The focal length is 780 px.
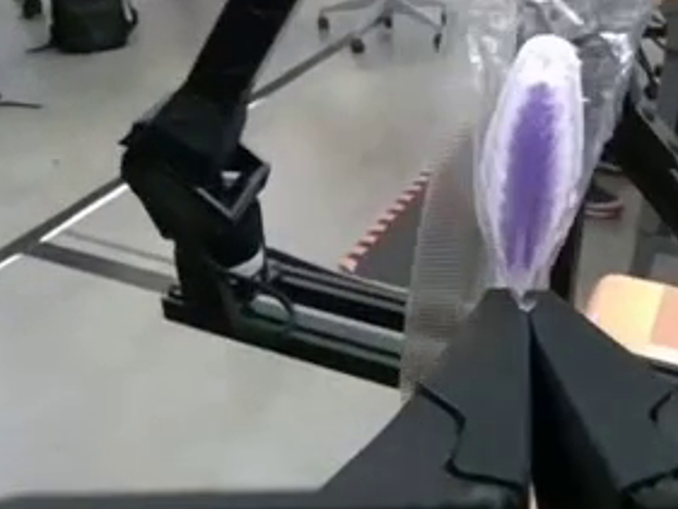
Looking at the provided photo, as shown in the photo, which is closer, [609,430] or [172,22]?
[609,430]

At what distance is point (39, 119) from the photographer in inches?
119.86

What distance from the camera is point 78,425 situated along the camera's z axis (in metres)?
1.72

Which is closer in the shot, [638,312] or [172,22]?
[638,312]

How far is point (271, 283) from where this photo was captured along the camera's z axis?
0.60 metres

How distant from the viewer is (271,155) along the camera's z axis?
270.0 centimetres

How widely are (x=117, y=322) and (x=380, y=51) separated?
1998 mm

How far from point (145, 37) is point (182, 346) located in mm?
2336

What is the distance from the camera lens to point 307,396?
1728mm

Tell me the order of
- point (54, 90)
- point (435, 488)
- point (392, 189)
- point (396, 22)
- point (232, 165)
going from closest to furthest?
1. point (435, 488)
2. point (232, 165)
3. point (392, 189)
4. point (54, 90)
5. point (396, 22)

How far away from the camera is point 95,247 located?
7.481 feet

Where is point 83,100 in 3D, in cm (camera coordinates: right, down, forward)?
(-97.9, -60.9, 318.4)

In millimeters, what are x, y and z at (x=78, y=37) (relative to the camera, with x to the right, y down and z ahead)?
(-1138, -970, 3605)

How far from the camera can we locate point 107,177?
104.05 inches

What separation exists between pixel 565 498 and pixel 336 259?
81.47 inches

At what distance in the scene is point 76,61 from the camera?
354.9 centimetres

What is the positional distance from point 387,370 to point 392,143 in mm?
2264

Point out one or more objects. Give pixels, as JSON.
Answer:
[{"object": "purple toothbrush", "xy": [532, 153]}]
